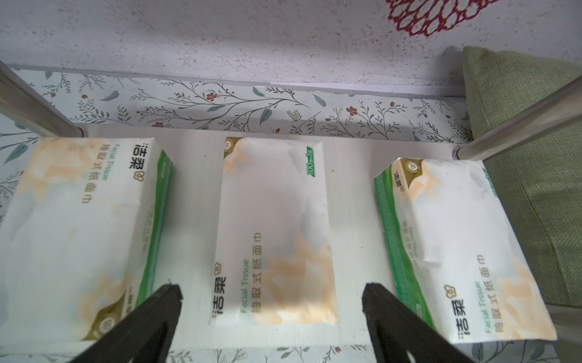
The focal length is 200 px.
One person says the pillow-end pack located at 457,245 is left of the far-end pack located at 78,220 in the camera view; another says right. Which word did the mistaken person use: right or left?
left
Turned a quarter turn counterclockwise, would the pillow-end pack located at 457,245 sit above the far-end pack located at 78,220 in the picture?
yes
